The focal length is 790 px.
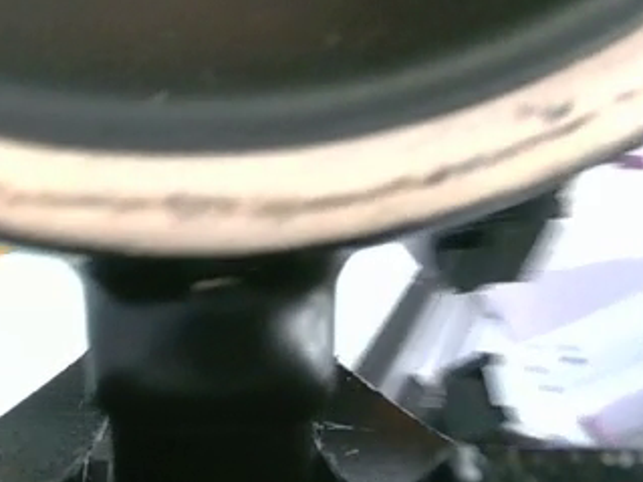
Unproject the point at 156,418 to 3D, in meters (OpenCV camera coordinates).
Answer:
(-0.017, 0.018, 0.078)

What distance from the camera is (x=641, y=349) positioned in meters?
0.60

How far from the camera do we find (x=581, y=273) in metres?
0.94

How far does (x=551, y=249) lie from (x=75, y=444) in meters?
0.38

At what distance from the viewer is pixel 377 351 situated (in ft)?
2.68

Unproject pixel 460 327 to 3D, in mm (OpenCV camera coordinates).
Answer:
(158, 100, 946)

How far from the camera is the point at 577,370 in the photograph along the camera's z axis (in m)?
0.62

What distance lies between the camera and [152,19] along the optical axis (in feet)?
0.24

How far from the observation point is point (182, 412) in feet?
0.26

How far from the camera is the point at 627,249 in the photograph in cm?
44.6

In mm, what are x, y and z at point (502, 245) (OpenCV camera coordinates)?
(89, 2, 406)

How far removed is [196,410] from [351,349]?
721 mm

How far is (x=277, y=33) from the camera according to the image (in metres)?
0.07

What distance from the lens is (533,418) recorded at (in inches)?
25.16
